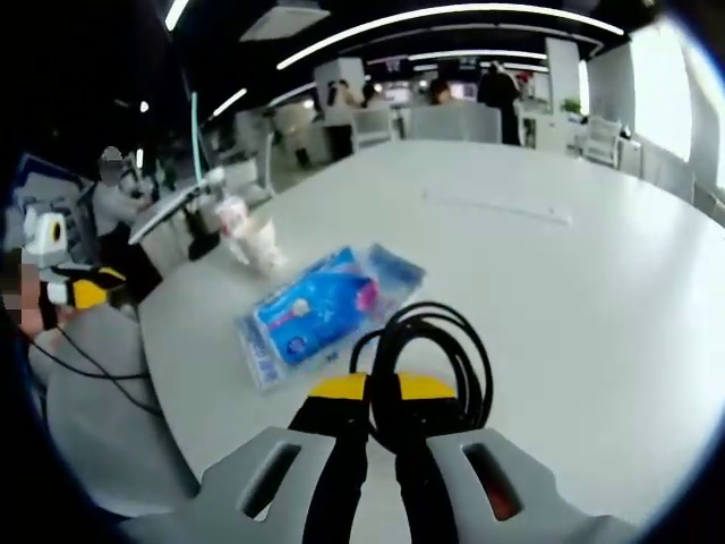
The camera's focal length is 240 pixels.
The real-world distance between the surface at (522, 217) and the surface at (283, 162) is approximately 4478 millimetres.
The camera sees the surface at (282, 212) at a depth of 545 millimetres.
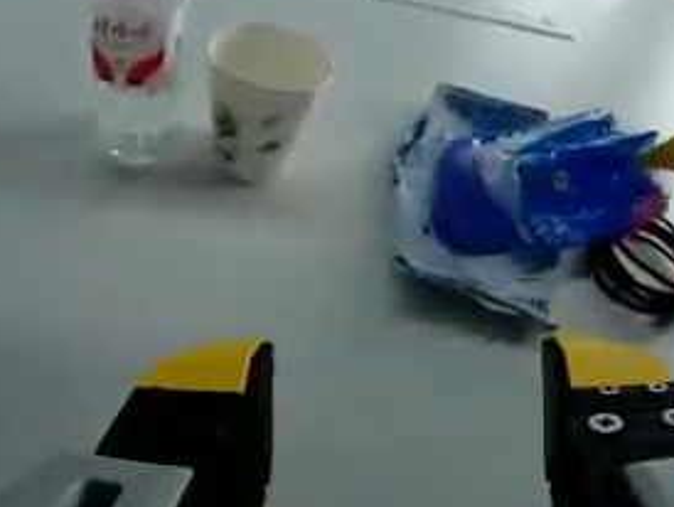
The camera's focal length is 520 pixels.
The real-world distance between the surface at (293, 203) and the surface at (478, 377) is approximately 150 millimetres.
The camera sees the surface at (589, 158) at a depth of 313 millimetres.
